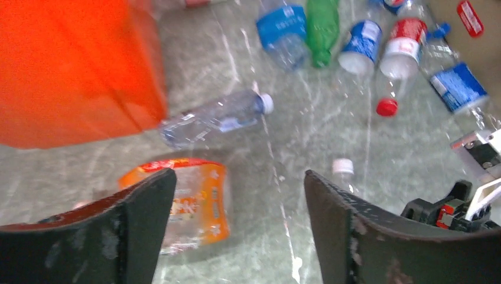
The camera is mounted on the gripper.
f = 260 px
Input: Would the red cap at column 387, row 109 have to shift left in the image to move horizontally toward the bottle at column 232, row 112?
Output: yes
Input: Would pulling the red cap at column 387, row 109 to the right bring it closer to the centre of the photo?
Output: no
